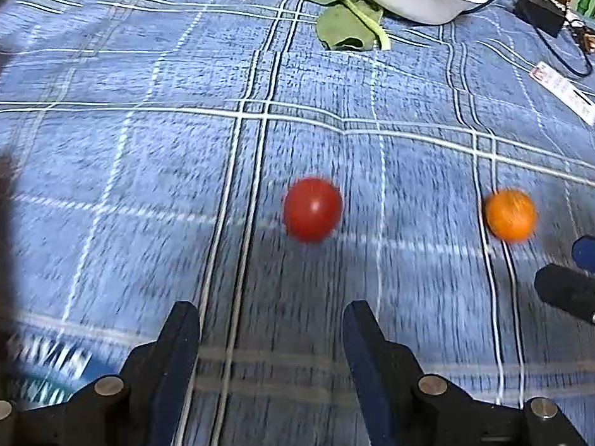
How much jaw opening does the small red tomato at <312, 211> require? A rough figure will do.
3 centimeters.
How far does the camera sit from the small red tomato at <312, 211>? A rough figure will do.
18 centimeters.
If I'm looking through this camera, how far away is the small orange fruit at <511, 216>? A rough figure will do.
19 centimeters.
